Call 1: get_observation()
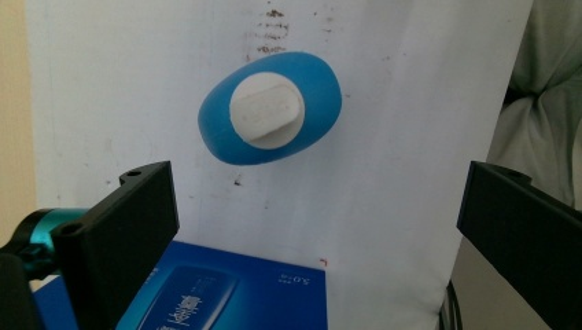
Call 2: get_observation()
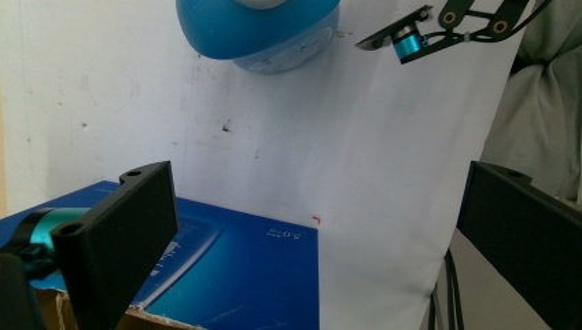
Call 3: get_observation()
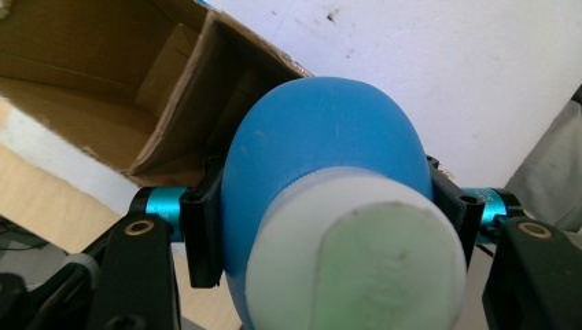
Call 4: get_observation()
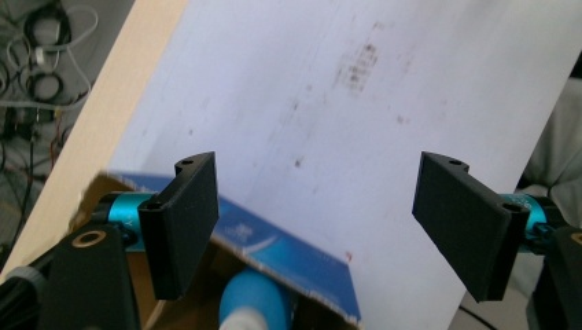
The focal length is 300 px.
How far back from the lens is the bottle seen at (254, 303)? The depth is 9.5 inches.
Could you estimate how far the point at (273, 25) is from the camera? That's 16.2 inches.
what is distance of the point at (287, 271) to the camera I'd say 9.6 inches.
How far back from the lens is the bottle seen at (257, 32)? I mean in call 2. 5.0 inches, roughly.
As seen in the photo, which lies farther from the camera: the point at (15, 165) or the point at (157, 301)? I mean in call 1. The point at (15, 165), I'd say.
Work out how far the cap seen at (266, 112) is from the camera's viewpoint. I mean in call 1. Around 4.7 inches.
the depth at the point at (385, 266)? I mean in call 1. It's 13.6 inches away.
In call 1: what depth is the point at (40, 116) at Looks like 13.3 inches.
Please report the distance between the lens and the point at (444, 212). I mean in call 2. Depth: 12.3 inches.
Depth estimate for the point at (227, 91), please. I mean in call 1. Looks like 5.8 inches.
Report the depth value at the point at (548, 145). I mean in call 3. Maybe 16.9 inches.
